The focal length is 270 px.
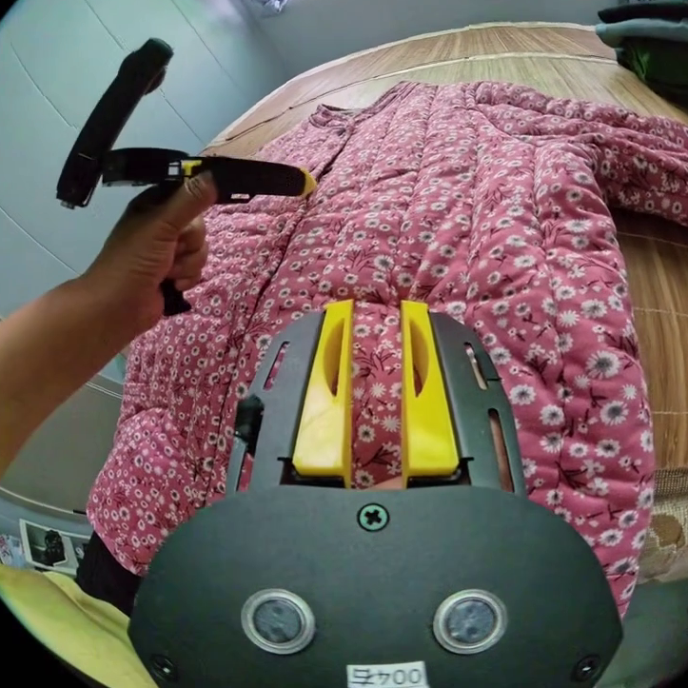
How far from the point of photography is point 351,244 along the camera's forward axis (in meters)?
0.186

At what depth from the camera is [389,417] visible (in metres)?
0.129

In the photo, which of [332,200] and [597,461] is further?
[332,200]

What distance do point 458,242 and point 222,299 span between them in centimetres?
21.0

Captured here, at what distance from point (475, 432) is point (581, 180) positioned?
0.501ft

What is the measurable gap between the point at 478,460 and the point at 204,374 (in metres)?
0.217

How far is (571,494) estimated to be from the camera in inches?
2.90

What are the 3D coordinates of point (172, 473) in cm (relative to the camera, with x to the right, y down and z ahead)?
(-15.2, 11.4, 19.7)

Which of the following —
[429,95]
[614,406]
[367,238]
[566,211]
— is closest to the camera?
[614,406]

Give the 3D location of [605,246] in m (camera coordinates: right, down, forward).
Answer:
(0.128, -0.046, 0.085)

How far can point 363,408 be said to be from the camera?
137mm

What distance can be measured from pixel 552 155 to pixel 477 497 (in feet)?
0.646

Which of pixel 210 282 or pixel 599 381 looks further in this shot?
pixel 210 282

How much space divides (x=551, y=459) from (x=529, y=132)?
0.836 feet

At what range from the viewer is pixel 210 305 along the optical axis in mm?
245

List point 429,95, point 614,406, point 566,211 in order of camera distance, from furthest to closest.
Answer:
point 429,95 → point 566,211 → point 614,406

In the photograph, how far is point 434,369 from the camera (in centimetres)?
8.3

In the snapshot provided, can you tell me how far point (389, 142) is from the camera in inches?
9.23

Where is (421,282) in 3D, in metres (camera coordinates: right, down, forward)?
(0.047, -0.038, 0.156)

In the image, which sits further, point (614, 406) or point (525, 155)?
point (525, 155)

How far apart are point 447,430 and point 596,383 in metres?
0.072

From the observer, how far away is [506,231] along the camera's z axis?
12.5cm

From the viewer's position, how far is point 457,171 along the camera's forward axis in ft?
0.570
